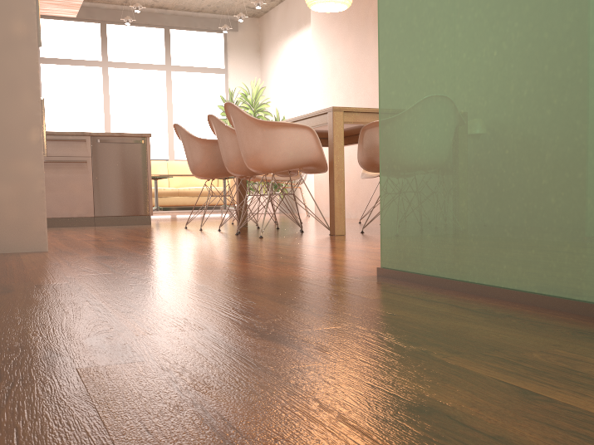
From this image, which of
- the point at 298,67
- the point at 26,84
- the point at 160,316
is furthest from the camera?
the point at 298,67

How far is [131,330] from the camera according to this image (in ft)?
4.62

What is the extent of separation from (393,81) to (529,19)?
60 centimetres

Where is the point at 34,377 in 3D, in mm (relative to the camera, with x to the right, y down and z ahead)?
(-369, 219, 1046)

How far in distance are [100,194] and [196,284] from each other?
5311mm

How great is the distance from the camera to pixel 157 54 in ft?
40.9

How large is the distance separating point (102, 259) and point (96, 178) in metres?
4.23

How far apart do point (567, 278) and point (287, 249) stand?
2106 mm

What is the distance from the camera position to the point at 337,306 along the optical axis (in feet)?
5.38

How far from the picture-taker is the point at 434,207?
1.96 metres

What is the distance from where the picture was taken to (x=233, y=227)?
20.4 feet

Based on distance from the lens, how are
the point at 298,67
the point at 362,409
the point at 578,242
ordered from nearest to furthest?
the point at 362,409 → the point at 578,242 → the point at 298,67

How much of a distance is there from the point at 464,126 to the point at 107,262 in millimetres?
1681

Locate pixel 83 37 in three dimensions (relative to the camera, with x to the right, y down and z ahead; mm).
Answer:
(-3383, -2929, 12048)

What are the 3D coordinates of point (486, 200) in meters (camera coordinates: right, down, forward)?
(0.46, -0.05, 1.75)

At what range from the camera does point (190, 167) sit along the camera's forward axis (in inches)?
239

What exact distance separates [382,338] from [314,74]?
8.17 meters

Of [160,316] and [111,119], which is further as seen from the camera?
[111,119]

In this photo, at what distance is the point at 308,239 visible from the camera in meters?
4.30

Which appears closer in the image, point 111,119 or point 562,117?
point 562,117

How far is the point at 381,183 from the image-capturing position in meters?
2.23

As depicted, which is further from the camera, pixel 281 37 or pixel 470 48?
pixel 281 37

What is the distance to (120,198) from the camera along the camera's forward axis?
7258mm
